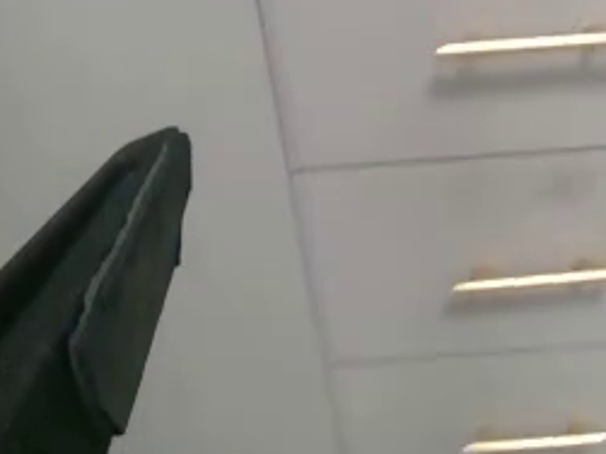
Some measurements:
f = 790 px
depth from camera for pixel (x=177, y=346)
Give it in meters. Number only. 0.814
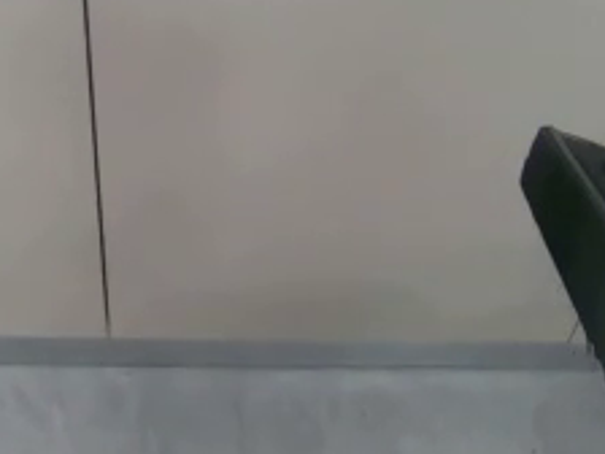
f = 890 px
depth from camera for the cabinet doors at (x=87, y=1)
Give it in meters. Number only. 0.525
